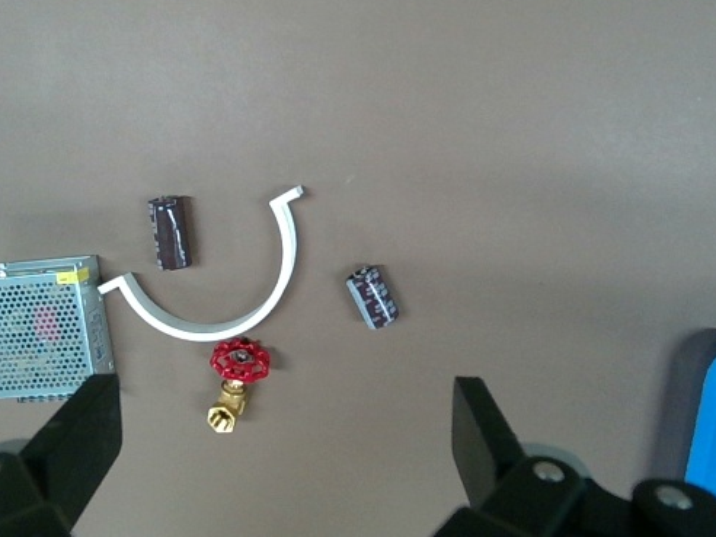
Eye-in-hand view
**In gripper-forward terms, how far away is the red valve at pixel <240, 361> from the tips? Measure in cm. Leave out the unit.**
30.2

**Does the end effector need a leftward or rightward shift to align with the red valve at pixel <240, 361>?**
left

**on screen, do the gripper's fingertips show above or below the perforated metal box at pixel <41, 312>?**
Below.

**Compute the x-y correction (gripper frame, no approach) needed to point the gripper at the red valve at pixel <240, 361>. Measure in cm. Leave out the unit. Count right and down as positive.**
(-5.9, 10.6)

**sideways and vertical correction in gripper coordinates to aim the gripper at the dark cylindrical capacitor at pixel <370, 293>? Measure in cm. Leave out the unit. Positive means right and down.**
(5.0, 4.6)

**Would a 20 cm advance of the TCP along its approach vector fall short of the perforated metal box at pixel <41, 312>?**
Yes.

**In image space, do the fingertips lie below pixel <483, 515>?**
No.

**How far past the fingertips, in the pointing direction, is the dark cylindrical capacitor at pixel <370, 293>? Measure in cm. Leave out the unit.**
29.9

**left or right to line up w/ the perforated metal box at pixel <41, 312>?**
left

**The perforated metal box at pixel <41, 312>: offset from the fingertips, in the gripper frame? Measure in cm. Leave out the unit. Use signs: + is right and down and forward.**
(-23.2, 6.8, 31.4)

